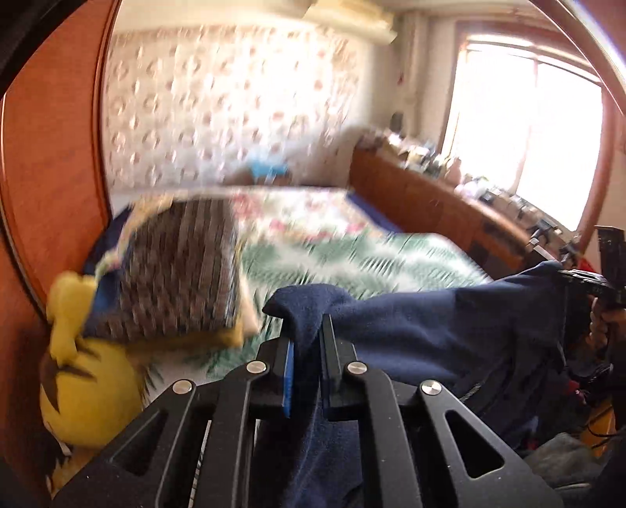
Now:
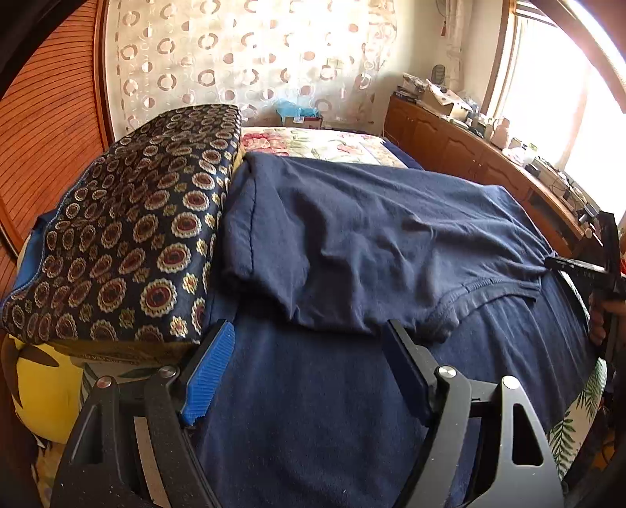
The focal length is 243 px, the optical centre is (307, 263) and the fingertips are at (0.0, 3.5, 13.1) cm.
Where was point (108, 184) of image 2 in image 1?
[156, 255]
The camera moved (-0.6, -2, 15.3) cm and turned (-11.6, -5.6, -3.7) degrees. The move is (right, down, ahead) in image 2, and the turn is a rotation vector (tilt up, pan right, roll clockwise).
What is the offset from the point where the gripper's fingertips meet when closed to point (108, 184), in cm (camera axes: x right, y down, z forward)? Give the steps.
In image 1: (156, 255)
Lens distortion: too large to triangulate
Depth by eye ≈ 14.6 cm
Right of the camera ≈ -17.0 cm
Down from the camera ≈ -6.7 cm
From the fingertips = (right, down, depth) − fingertips = (-17.0, -6.7, 14.6) − (0.0, 3.5, 13.1) = (-17.0, -10.2, 1.5) cm
If I closed now, would that point be between the fingertips? no
